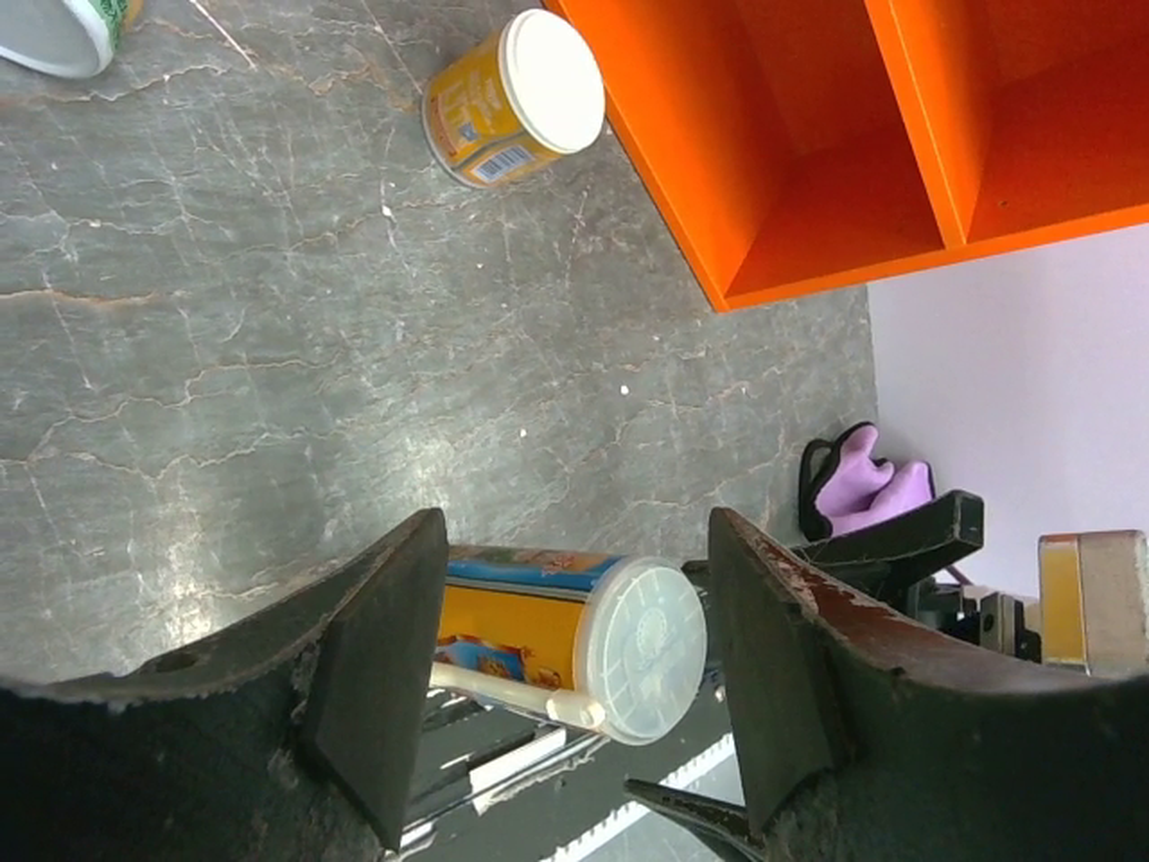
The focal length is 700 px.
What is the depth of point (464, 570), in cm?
29.1
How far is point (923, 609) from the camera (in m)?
0.264
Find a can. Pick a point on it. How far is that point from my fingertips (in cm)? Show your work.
Where the fingertips would meet: at (574, 520), depth ≈ 14.9 cm
Can: at (521, 103), depth ≈ 32.4 cm
Forward = object depth - fingertip depth = 32.4 - 14.9 = 17.5 cm
Right of the fingertips ≈ -2.7 cm
Down from the fingertips ≈ -17.1 cm
Distance = √(forward² + right² + down²) = √(17.5² + (-2.7)² + (-17.1)²) = 24.6 cm
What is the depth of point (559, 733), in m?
0.404
